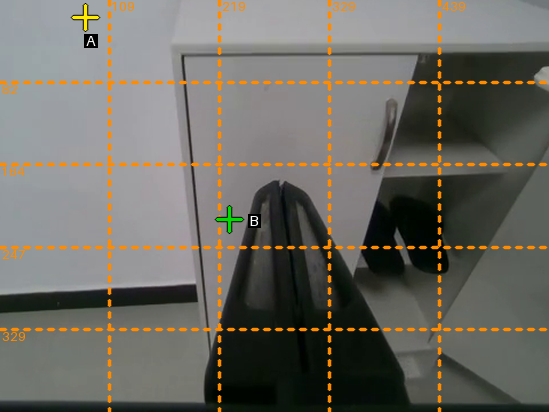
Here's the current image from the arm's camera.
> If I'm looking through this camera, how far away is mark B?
51.9 centimetres
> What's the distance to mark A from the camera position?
60.8 centimetres
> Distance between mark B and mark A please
42.6 centimetres
